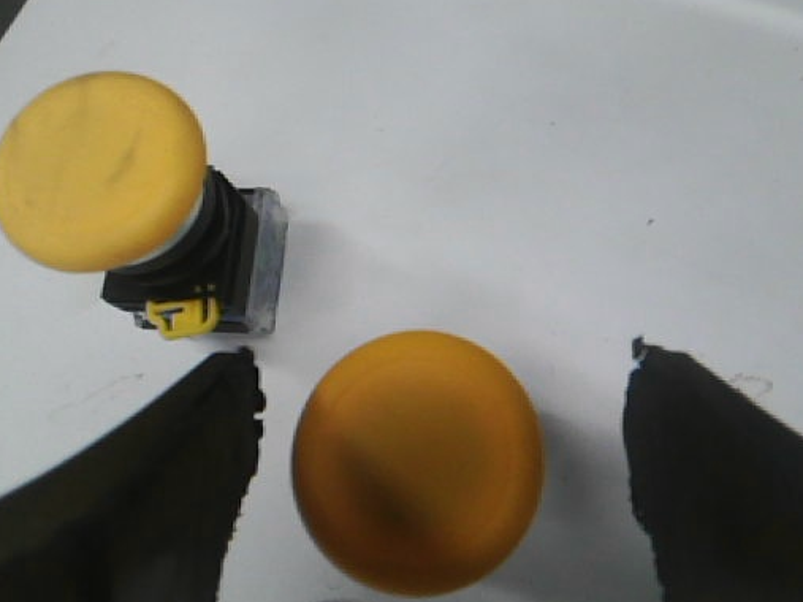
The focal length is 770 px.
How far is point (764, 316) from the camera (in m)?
0.195
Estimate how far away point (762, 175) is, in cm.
20.8
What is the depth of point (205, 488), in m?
0.096
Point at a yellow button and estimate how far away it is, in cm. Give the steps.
Position in the image: (100, 163)
Endpoints: (98, 73), (98, 270)
Size in pixels = 270 - 73 = 197 px
True size ≈ 3.6 cm
Distance = focal length * true size / size in pixels = 770 * 3.6 / 197 = 14.1 cm
